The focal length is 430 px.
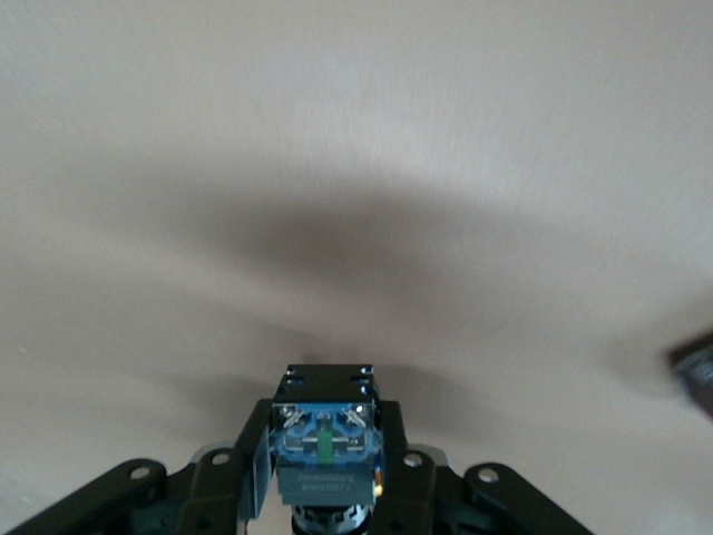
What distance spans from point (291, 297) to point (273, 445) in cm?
6.1

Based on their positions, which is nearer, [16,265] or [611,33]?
[611,33]

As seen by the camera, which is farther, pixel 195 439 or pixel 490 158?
pixel 195 439

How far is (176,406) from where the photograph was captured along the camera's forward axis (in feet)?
0.626

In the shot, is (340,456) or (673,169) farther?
(673,169)

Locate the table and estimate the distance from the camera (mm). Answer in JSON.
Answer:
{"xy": [358, 167], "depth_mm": 169}

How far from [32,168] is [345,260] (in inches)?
5.25

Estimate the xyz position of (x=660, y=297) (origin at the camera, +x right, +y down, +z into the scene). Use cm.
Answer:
(12.2, 1.1, 17.4)

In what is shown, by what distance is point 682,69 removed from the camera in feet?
0.520

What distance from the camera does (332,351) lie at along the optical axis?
0.602ft

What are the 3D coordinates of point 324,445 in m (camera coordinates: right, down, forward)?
(-0.011, 0.058, 0.141)

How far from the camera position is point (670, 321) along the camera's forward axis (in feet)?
0.574

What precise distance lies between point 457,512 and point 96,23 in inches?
8.12

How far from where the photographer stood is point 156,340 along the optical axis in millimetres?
186

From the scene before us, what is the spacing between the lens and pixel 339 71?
16.3cm

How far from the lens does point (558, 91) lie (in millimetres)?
162

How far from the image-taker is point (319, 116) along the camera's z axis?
0.546 feet

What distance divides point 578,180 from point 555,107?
2.9 cm
